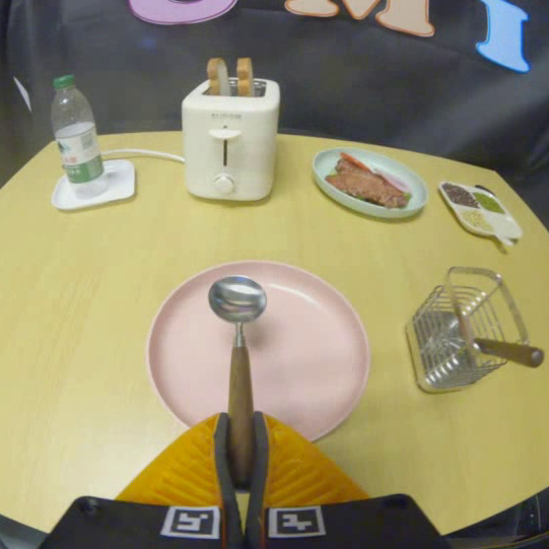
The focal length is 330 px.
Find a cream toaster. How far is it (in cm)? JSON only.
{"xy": [226, 120], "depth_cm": 34.9}
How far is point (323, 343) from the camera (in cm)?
31.6
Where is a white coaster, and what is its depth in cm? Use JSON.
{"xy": [119, 168], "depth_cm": 50.8}
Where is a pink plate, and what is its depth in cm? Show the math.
Location: (307, 343)
Endpoints: (149, 334), (368, 359)
Apparent size = sqrt((368 - 149)**2 + (359 - 334)**2) = 220 px
Actual size ~ 20.5 cm
Distance = focal length * actual size / apparent size = 330 * 20.5 / 220 = 30.8 cm
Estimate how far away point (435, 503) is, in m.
0.204
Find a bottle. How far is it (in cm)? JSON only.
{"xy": [69, 115], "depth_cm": 34.2}
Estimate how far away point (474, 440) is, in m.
0.246
